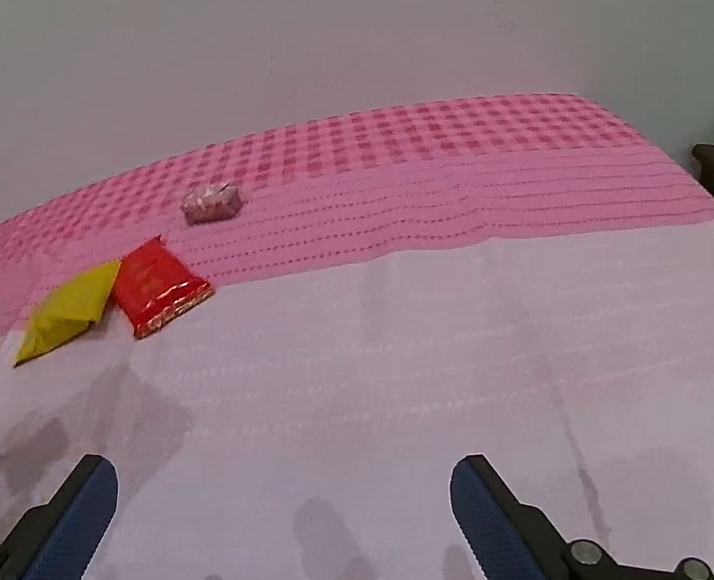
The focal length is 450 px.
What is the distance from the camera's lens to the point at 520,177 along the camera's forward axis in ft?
1.134

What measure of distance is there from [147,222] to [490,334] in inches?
12.92

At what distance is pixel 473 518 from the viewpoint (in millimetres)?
93

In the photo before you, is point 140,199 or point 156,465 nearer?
point 156,465

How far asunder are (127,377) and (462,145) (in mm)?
346

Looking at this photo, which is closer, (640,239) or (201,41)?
(640,239)

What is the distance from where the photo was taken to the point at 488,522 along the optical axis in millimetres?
85

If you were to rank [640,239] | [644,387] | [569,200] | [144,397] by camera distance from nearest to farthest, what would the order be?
[644,387] < [144,397] < [640,239] < [569,200]

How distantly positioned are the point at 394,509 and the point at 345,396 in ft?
0.209

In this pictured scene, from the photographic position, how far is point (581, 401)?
0.190m

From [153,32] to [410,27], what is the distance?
292 millimetres

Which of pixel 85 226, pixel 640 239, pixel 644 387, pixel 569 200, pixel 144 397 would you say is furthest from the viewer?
pixel 85 226

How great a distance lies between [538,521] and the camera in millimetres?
77

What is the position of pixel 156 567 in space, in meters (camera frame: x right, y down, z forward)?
(-0.084, 0.121, 0.152)

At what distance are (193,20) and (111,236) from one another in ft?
0.872

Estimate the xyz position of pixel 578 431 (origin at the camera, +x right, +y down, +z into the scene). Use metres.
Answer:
(0.103, 0.061, 0.179)

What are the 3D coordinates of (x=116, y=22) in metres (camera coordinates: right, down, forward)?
(-0.262, -0.324, 0.400)

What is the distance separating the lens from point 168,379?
0.780 ft

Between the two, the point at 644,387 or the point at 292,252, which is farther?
the point at 292,252

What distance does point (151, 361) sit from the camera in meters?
0.251

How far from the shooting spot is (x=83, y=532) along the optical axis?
0.235ft

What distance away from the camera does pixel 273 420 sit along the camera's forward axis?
0.208m

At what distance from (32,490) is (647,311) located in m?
0.370
